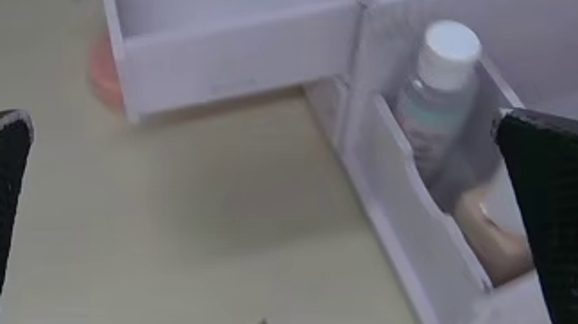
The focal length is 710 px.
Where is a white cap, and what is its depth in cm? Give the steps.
Location: (448, 56)
Edges: (439, 90), (459, 23)
Apparent size = √((459 − 439)² + (90 − 23)²) = 70 px
Physical size ≈ 2.8 cm
Depth = focal length × physical size / apparent size = 710 × 2.8 / 70 = 28.4 cm
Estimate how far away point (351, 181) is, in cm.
37.0
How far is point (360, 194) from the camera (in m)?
0.360
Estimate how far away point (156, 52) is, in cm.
29.4
